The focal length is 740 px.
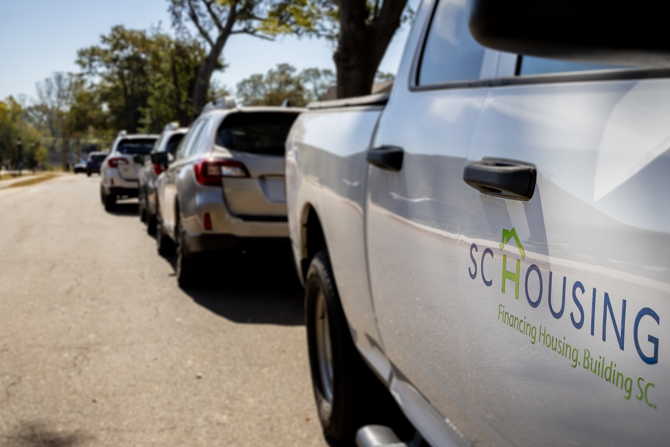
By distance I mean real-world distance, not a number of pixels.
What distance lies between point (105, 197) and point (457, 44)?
1767cm

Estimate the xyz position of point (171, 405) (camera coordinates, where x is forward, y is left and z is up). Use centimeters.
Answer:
(438, 98, -109)

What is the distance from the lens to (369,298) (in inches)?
113

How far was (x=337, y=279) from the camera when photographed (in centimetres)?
345

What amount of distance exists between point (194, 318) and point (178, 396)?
6.77 ft

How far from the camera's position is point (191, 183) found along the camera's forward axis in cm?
738

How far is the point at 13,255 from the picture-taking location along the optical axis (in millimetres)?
10405

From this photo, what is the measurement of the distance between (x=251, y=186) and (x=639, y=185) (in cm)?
611

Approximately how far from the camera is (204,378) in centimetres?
489

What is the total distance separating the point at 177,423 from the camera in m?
4.10

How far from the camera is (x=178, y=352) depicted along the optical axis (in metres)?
5.49

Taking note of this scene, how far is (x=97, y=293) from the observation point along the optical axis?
25.2 ft

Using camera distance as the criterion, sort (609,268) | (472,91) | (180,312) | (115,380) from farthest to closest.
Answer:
(180,312), (115,380), (472,91), (609,268)

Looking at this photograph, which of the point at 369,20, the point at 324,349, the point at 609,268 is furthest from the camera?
the point at 369,20

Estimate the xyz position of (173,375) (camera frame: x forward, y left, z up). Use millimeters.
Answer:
(4960, 1103, -1032)

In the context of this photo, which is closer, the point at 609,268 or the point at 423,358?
the point at 609,268

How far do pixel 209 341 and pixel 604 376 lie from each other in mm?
4754

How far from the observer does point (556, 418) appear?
1515mm

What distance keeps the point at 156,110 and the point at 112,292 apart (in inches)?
1623

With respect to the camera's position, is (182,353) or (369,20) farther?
(369,20)

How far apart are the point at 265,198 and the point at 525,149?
5.66 metres

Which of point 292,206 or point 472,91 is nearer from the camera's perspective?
point 472,91

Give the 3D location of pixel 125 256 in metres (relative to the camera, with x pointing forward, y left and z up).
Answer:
(10.29, 2.96, -0.47)
